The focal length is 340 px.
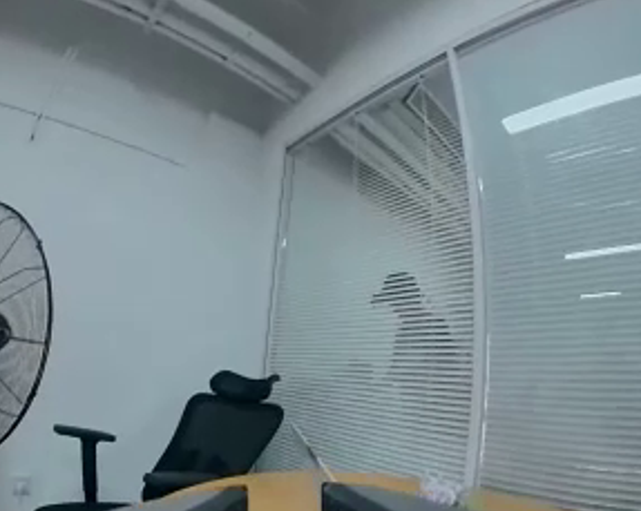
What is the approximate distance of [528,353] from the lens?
0.861m

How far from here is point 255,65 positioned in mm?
1913

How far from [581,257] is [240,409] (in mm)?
1315

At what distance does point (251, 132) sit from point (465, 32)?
143.5cm

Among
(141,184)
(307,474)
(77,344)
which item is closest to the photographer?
(307,474)

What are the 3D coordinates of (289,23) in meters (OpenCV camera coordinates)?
(-0.192, -1.705, 2.295)

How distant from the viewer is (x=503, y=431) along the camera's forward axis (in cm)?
82.4

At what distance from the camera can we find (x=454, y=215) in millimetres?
1175

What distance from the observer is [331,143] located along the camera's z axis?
6.024 ft

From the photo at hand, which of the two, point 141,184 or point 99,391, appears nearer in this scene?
point 99,391

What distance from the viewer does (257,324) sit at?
1.842m

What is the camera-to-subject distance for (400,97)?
155.1 centimetres

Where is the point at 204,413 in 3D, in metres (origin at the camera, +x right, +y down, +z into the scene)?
(-0.504, 0.682, 1.290)

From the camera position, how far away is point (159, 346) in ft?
4.832

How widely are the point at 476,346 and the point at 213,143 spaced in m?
1.837

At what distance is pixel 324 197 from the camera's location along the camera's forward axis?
1740mm

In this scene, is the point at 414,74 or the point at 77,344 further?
the point at 414,74

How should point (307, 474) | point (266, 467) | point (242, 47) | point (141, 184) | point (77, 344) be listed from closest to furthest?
point (307, 474), point (77, 344), point (266, 467), point (141, 184), point (242, 47)

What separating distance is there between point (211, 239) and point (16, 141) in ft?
3.662

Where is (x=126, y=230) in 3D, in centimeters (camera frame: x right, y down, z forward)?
(-94.9, -15.1, 151.9)

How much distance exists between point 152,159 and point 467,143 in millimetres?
1529

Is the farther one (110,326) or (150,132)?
(150,132)

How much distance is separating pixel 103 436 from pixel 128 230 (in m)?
0.985
